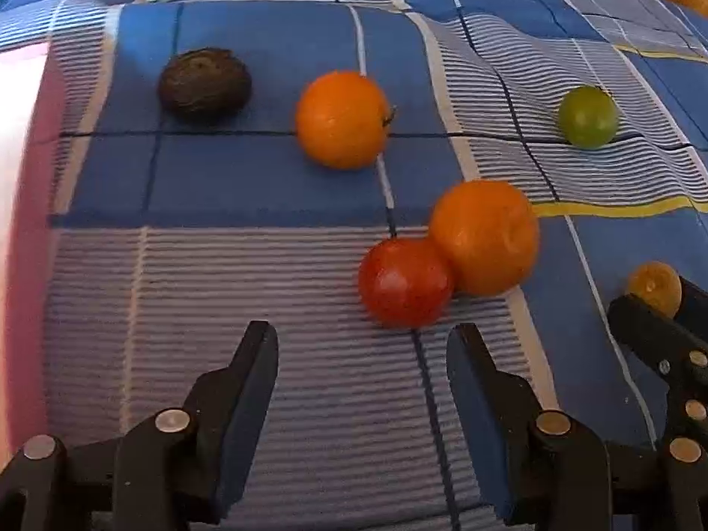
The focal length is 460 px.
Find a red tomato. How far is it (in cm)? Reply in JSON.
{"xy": [406, 281], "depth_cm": 13.6}
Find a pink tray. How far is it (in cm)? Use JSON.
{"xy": [31, 214], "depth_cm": 12.8}
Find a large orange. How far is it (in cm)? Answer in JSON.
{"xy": [483, 236], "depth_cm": 14.4}
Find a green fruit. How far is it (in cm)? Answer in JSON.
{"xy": [587, 117], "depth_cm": 20.9}
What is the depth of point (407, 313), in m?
0.138
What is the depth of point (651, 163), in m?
0.223
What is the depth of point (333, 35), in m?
0.230
